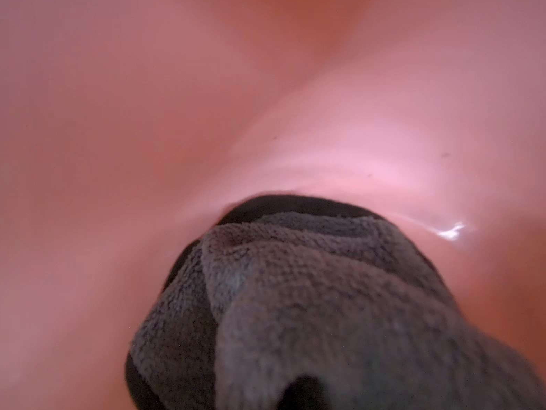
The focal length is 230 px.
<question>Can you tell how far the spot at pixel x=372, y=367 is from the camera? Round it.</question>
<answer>3 inches</answer>
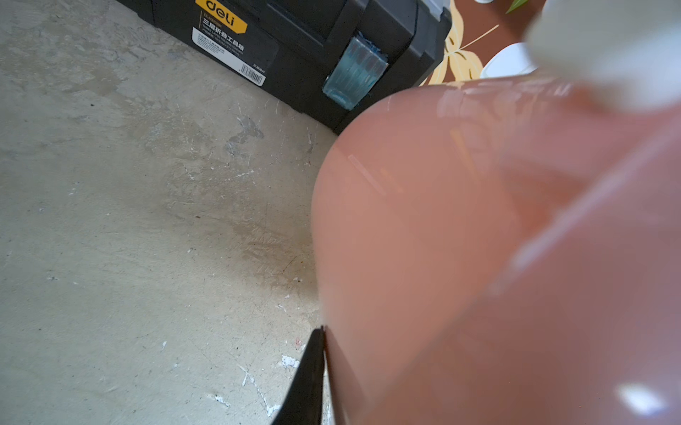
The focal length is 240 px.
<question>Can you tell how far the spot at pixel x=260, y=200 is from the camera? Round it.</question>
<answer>11 inches</answer>
